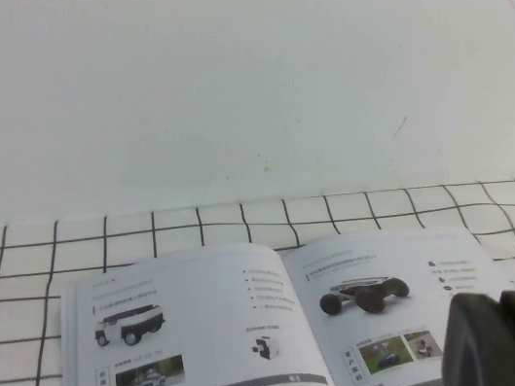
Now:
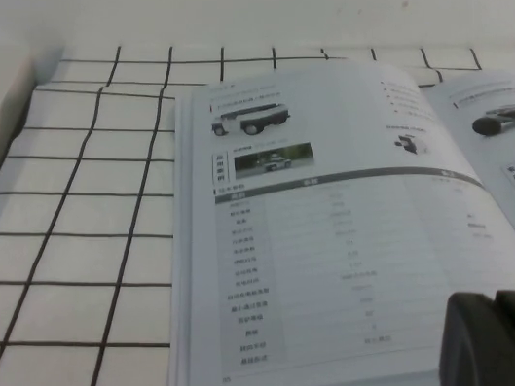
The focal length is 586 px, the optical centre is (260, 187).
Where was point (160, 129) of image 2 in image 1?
[47, 337]
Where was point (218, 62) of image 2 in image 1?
[101, 238]
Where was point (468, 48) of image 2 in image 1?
[322, 195]
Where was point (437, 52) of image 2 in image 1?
[296, 203]
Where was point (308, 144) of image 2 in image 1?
[179, 356]
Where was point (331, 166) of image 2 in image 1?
[199, 383]
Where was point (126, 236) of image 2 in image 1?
out of view
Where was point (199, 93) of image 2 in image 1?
[82, 287]
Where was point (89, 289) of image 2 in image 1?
out of view
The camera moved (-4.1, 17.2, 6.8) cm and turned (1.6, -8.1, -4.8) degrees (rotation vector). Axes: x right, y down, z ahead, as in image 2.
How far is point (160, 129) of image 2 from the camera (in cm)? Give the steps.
In image 1: (47, 337)
Lens distortion: small
With the camera's turn undone = (47, 337) rotated by (-1.6, 8.1, 4.8) degrees = (124, 334)
Shift in y = 334 - 129 = 205 px
Pixels from centre = 334 - 187 = 147 px
Depth = (focal length * move down - pixels from centre * move ahead) / shift = (586 * 17.2 - 147 * 6.8) / 205 = (10079.2 - 999.6) / 205 = 9079.6 / 205 = 44.3 cm
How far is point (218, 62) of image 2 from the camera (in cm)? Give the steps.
In image 1: (101, 238)
Lens distortion: small
With the camera's turn undone = (101, 238) rotated by (-1.6, 8.1, 4.8) degrees = (183, 243)
Shift in y = 243 - 62 = 181 px
Pixels from centre = 243 - 187 = 56 px
Depth = (focal length * move down - pixels from centre * move ahead) / shift = (586 * 17.2 - 56 * 6.8) / 181 = (10079.2 - 380.8) / 181 = 9698.4 / 181 = 53.6 cm
